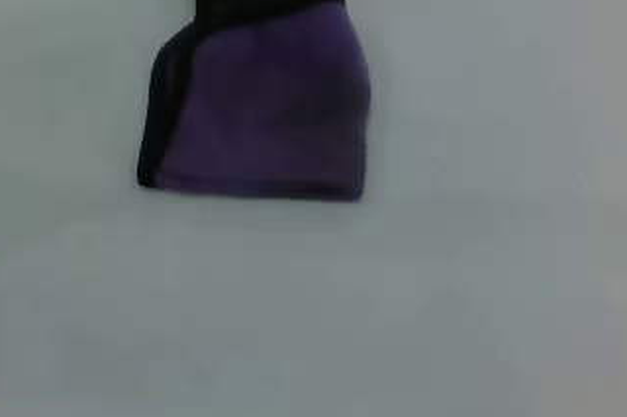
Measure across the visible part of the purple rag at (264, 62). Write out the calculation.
True size ≈ 10.2 cm
Opposite edges: (159, 52), (367, 72)
Size in pixels = √((367 - 159)² + (72 - 52)²) = 209 px
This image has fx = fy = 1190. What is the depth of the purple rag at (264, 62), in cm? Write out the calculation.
Depth = focal length × true size / size in pixels = 1190 × 10.2 / 209 = 58.1 cm
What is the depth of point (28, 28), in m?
0.632
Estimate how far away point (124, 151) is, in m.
0.583
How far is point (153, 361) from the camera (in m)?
0.523
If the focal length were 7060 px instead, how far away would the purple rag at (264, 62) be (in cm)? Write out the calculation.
Depth = focal length × true size / size in pixels = 7060 × 10.2 / 209 = 344.6 cm
